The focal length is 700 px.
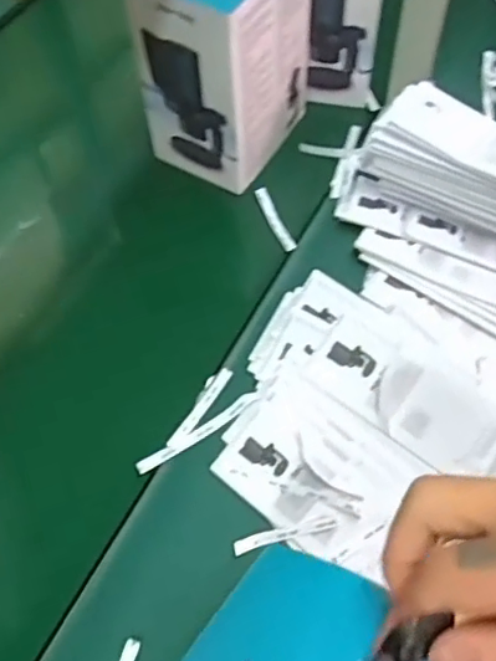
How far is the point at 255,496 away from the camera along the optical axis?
60.6 centimetres

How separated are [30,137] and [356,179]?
915mm

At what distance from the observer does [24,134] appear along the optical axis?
1.446 meters

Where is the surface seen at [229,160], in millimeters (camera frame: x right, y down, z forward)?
(-19, -179, 738)

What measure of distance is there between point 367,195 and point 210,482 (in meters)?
0.349

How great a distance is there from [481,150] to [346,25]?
20.3cm

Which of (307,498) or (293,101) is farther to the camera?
(293,101)

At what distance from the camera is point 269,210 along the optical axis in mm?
767

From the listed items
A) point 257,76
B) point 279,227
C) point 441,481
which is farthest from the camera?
point 279,227

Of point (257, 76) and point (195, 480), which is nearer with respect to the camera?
point (195, 480)

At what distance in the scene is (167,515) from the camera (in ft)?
1.972

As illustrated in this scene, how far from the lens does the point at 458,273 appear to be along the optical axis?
69.8cm

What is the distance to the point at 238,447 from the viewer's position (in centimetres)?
62.1

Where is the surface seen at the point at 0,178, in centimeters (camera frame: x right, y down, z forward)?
(-50.7, -31.4, 147.5)

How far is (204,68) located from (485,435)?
41.2 centimetres

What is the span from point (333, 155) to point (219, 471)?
0.387 meters

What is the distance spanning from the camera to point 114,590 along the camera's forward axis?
57.4 cm

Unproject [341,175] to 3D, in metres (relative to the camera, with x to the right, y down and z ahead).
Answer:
(0.105, -0.174, 0.776)

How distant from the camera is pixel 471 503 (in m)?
0.237

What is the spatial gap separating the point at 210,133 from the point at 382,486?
1.274 feet

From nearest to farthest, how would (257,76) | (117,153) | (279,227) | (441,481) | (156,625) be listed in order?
(441,481) < (156,625) < (257,76) < (279,227) < (117,153)

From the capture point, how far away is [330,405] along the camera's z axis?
0.611m

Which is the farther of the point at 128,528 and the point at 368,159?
the point at 368,159
